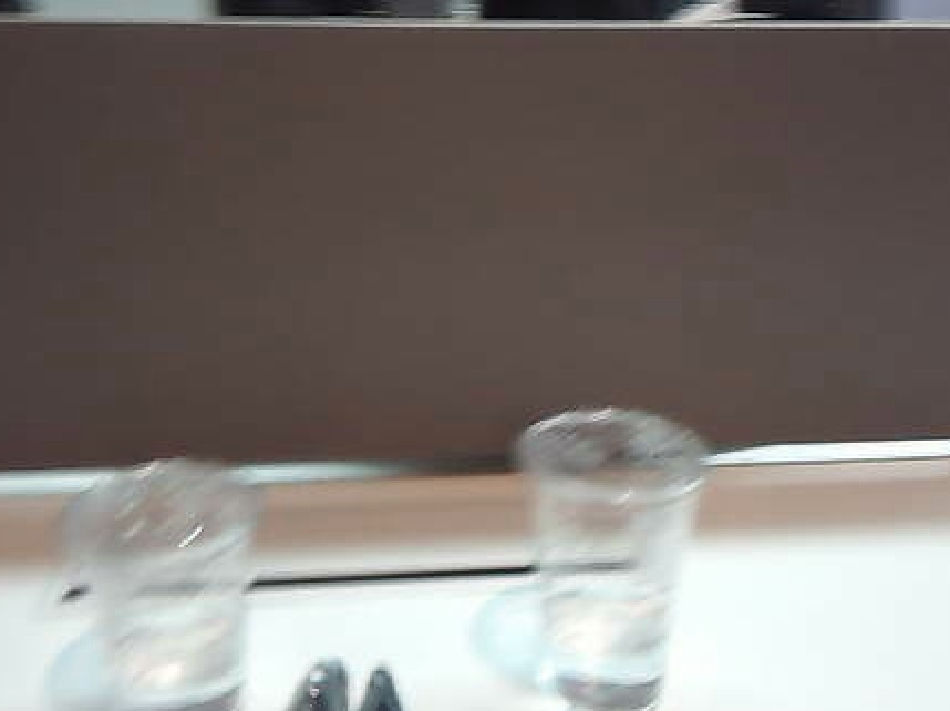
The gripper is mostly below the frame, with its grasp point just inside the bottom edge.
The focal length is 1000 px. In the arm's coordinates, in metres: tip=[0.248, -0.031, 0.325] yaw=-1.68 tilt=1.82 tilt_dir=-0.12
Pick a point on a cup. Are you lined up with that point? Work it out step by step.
Cup: at (618, 475)
Going straight down, the gripper lands: below the picture
Gap right in the picture ≈ 0.089 m
Gap up in the picture ≈ 0.367 m
Picture right, in the arm's axes = (cos(yaw), sin(yaw)) = (cos(-1.68), sin(-1.68)) = (-0.109, -0.994)
Picture up, in the arm's axes = (-sin(yaw), cos(yaw)) = (0.994, -0.109)
Move = gap right × picture right + gap up × picture up = 0.089 × (-0.109, -0.994) + 0.367 × (0.994, -0.109) = (0.355, -0.128) m
Goal = tip + move = (0.248, -0.031) + (0.355, -0.128) = (0.603, -0.159) m
Length of the move = √(0.355² + (-0.128)²) = 0.377 m
Lined up (within 0.02 m)? 0.377 ≥ 0.02, so no
